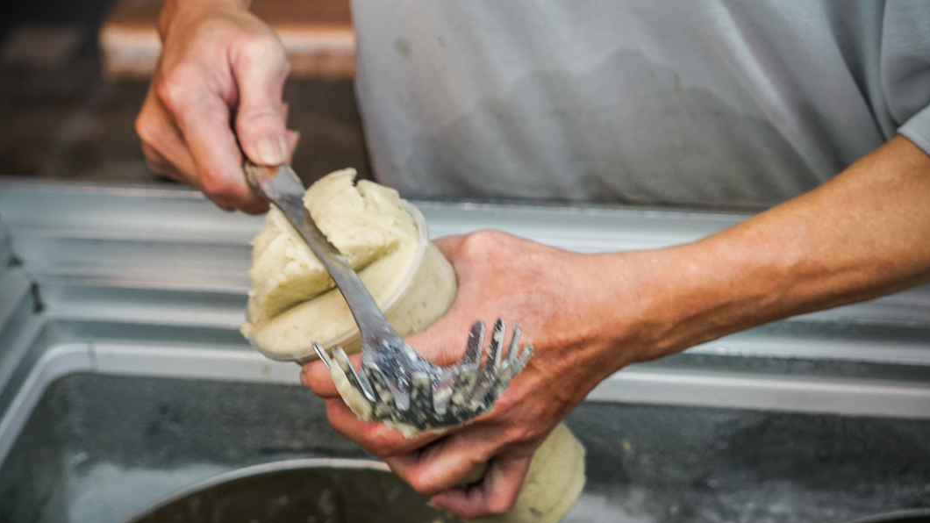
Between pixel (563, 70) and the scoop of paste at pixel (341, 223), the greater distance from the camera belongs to pixel (563, 70).
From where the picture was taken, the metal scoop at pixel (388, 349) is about 64 centimetres away.
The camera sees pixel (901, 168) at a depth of 74 centimetres.
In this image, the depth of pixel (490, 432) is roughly 73 centimetres.
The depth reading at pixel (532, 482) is 77 centimetres.
